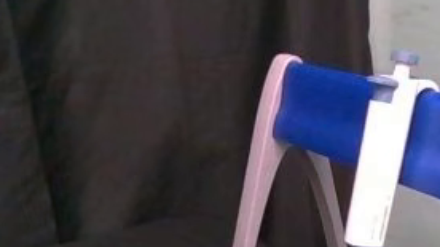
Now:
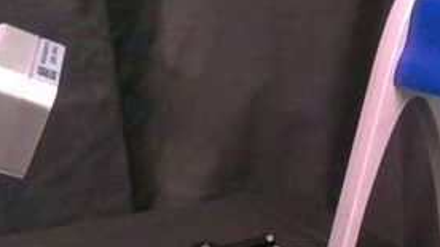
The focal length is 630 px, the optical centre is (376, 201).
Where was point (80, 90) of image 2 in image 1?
[2, 138]
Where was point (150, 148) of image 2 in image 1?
[72, 185]
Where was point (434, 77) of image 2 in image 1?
[303, 133]
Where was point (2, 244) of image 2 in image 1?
out of view
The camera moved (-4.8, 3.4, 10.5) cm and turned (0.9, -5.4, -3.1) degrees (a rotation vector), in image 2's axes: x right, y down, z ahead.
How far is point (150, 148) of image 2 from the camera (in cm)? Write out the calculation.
Same point in image 1: (72, 185)
Lens distortion: small
Without the rotation = (72, 185) rotated by (-0.9, 5.4, 3.1) degrees = (143, 181)
Parallax in y = 181 - 148 = 33 px
Pixels from centre = 181 - 201 = -20 px
Depth = (focal length * move down - pixels from centre * move ahead) / parallax = (630 * 3.4 - (-20) * 10.5) / 33 = (2142 - (-210)) / 33 = 2352 / 33 = 71.3 cm
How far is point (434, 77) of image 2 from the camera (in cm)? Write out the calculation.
Same point in image 1: (303, 133)
Lens distortion: small
Without the rotation = (303, 133) rotated by (-0.9, 5.4, 3.1) degrees = (366, 141)
Parallax in x = 366 - 434 = -68 px
Pixels from centre = 366 - 376 = -10 px
Depth = (focal length * move right - pixels from centre * move ahead) / parallax = (630 * (-4.8) - (-10) * 10.5) / (-68) = (-3024 - (-105)) / (-68) = -2919 / (-68) = 42.9 cm
